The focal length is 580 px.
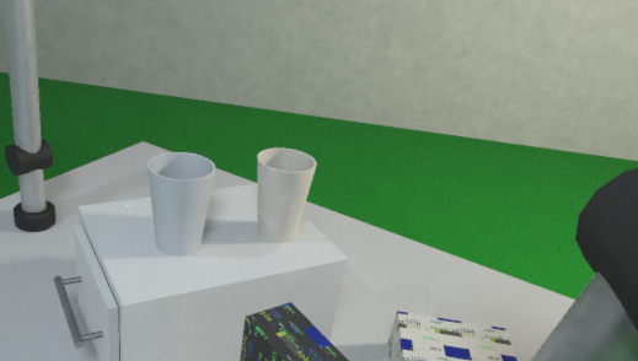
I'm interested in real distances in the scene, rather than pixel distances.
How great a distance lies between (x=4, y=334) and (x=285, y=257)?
1.366ft

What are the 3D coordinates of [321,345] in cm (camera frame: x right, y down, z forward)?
(0.2, 15.4, 53.2)

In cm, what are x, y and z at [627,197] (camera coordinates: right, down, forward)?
(20.5, 1.2, 41.0)

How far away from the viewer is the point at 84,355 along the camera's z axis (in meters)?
0.762

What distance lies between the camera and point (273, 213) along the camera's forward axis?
0.765 meters

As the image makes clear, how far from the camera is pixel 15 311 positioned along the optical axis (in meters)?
0.816

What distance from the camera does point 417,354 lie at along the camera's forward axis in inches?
30.94

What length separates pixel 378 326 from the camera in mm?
930

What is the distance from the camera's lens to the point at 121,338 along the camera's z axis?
0.650m

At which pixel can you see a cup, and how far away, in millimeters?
(282, 192), 747 millimeters

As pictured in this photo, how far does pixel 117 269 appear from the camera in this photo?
0.676 m

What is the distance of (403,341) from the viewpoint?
2.640ft
